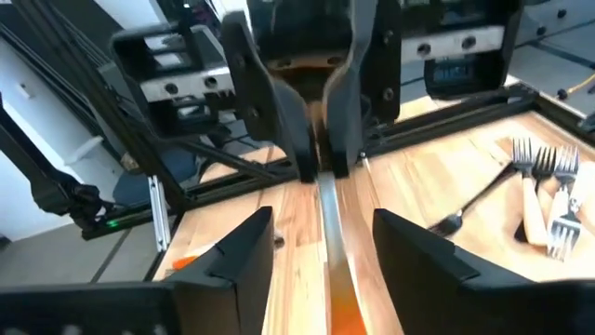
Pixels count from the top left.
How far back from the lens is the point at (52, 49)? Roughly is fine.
approximately 19 in
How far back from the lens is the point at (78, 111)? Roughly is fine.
approximately 99 in
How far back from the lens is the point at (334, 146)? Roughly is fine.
approximately 4 in
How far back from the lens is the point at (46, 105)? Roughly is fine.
approximately 96 in
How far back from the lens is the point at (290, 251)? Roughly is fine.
approximately 19 in
